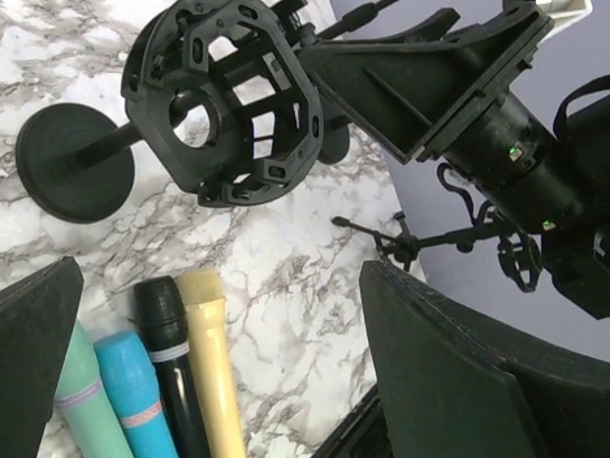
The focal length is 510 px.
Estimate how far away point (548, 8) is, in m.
0.297
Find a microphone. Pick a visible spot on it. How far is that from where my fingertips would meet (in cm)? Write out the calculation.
Where the fingertips would meet: at (223, 274), depth ≈ 14.9 cm
Microphone: at (81, 400), depth ≈ 37.9 cm
Forward = object depth - fingertip depth = 37.9 - 14.9 = 23.0 cm
Right of the fingertips ≈ -11.6 cm
Down from the fingertips ≈ 12.3 cm
Straight-line distance = sqrt(forward^2 + right^2 + down^2) = sqrt(23.0^2 + (-11.6)^2 + 12.3^2) = 28.5 cm
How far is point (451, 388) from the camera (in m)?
0.085
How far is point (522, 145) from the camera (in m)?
0.305
